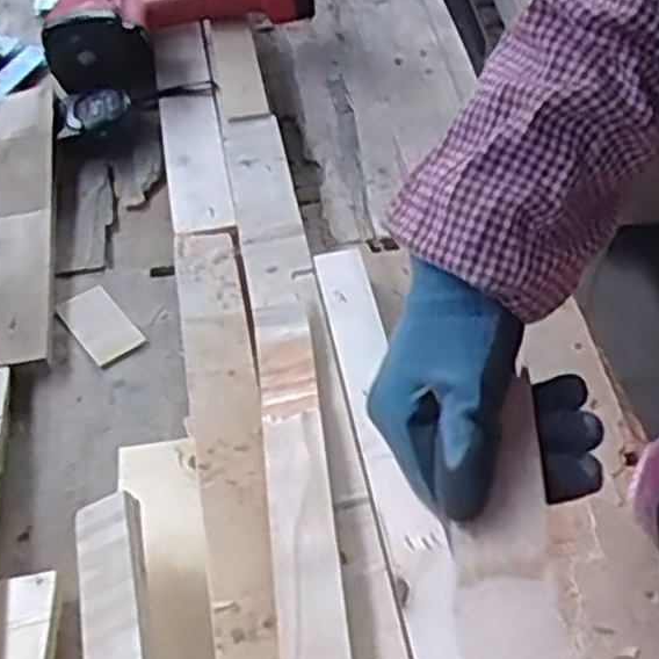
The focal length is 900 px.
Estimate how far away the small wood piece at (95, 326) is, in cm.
68.1
